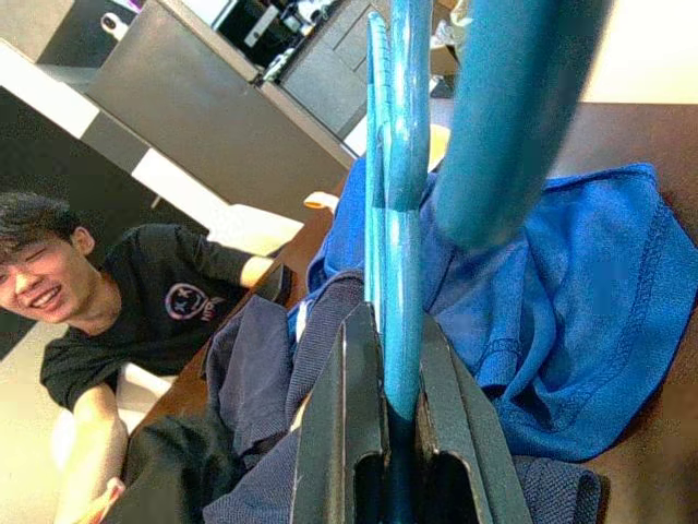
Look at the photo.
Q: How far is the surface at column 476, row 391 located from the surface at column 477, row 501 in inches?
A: 0.7 inches
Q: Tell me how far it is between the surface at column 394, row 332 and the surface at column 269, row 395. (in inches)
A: 8.2 inches
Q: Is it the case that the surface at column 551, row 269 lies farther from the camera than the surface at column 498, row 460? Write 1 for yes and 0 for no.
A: 1
